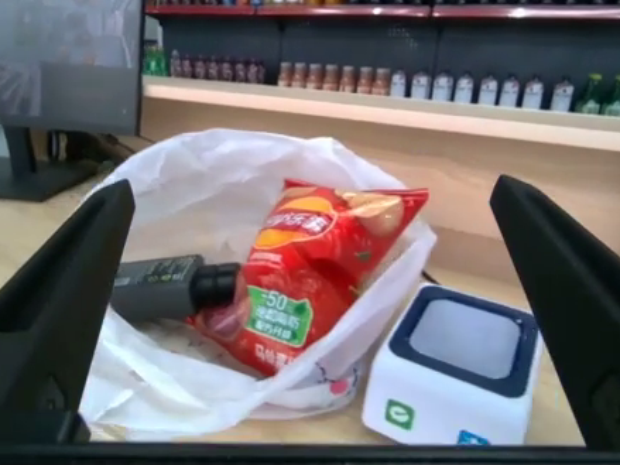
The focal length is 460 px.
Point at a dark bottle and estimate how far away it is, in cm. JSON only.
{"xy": [164, 286], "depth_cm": 39.5}
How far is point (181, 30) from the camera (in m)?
2.21
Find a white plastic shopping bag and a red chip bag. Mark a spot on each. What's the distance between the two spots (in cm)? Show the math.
White plastic shopping bag: pixel (171, 380), depth ≈ 30.9 cm
Red chip bag: pixel (318, 276), depth ≈ 36.2 cm
Difference in the image plane ≈ 12.0 cm
Depth difference = 36.2 - 30.9 = 5.3 cm
Total distance = √(difference in the image plane² + depth difference²) = √(12.0² + 5.3²) = 13.1 cm
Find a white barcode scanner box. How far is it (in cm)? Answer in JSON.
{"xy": [452, 368], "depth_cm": 29.1}
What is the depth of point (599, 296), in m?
0.08
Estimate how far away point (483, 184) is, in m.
0.60
